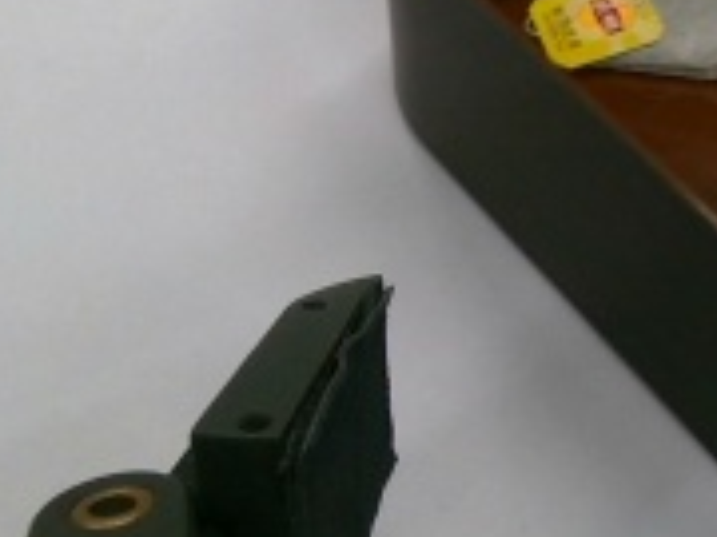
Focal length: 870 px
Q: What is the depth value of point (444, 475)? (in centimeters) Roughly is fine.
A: Approx. 18 cm.
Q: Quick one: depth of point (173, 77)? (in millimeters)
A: Approx. 242 mm.
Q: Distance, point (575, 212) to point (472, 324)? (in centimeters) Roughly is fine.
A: Approx. 4 cm.
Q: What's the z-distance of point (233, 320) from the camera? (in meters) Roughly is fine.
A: Approx. 0.20 m.
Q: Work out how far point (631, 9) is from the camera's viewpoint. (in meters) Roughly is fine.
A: Approx. 0.23 m.
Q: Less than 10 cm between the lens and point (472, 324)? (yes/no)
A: No.
